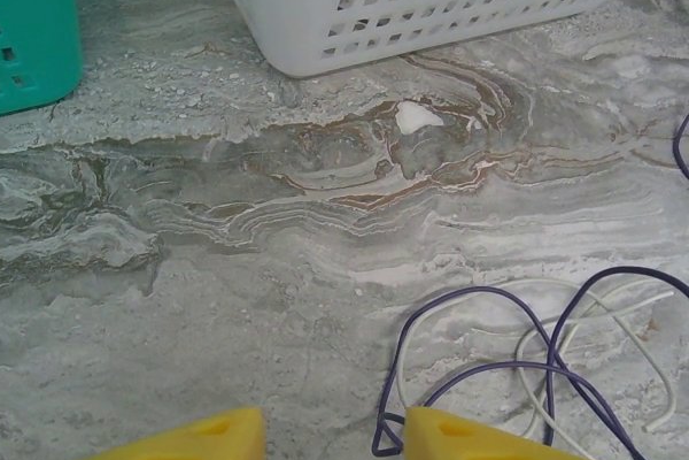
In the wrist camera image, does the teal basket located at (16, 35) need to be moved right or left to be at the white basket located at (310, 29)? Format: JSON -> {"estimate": "right"}
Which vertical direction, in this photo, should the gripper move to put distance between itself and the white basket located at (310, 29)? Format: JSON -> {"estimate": "down"}
